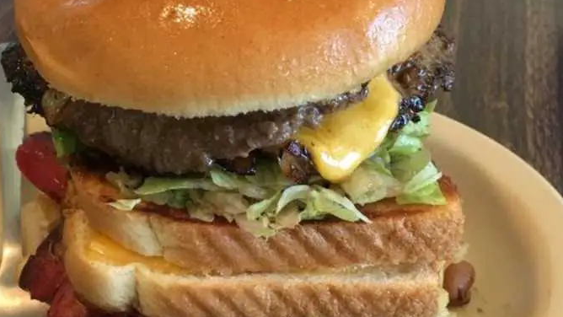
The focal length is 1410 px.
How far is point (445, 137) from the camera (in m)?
0.526
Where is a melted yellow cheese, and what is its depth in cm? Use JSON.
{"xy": [351, 131], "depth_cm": 41.1}
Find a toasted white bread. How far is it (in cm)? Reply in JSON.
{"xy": [281, 248], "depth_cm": 41.9}
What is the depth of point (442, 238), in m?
0.425
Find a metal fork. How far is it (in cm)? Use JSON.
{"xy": [5, 298], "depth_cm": 47.0}
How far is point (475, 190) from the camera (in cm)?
51.3
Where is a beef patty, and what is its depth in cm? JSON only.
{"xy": [217, 131], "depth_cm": 39.9}
